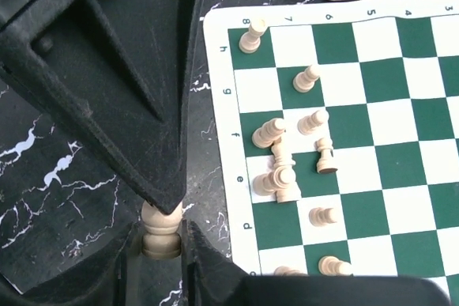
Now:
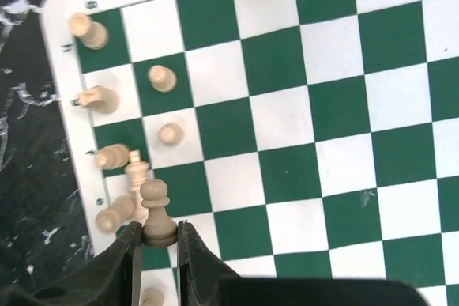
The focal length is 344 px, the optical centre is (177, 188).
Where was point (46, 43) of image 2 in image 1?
[206, 42]
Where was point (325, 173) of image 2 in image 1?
[427, 166]
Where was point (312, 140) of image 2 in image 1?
[416, 139]
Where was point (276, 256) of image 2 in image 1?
[392, 236]
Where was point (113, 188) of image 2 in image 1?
[253, 167]
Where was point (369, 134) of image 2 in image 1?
[454, 140]
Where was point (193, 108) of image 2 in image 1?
[324, 107]
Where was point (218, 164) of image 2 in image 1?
[343, 154]
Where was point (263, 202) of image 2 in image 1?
[380, 187]
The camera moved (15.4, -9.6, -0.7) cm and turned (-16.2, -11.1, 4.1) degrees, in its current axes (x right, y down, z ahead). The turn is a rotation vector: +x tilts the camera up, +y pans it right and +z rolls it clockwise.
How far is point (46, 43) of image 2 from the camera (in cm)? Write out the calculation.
In image 1: (206, 42)
Lens distortion: small
Corrected for the turn = (206, 42) rotated by (16.2, 11.1, -4.1) degrees = (271, -107)
Parallax in x = 271 − 46 = 225 px
Pixels from centre = 271 − 177 = 94 px
Depth = (focal length × move right − pixels from centre × move ahead) ÷ parallax = (344 × 15.4 − 94 × (-0.7)) ÷ 225 = (5297.6 − (-65.8)) ÷ 225 = 5363.4 ÷ 225 = 23.8 cm
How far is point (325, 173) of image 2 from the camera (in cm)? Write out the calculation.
In image 1: (427, 166)
Lens distortion: small
Corrected for the turn = (427, 166) rotated by (16.2, 11.1, -4.1) degrees = (568, 22)
Parallax in x = 568 − 325 = 243 px
Pixels from centre = 568 − 177 = 391 px
Depth = (focal length × move right − pixels from centre × move ahead) ÷ parallax = (344 × 15.4 − 391 × (-0.7)) ÷ 243 = (5297.6 − (-273.7)) ÷ 243 = 5571.3 ÷ 243 = 22.9 cm
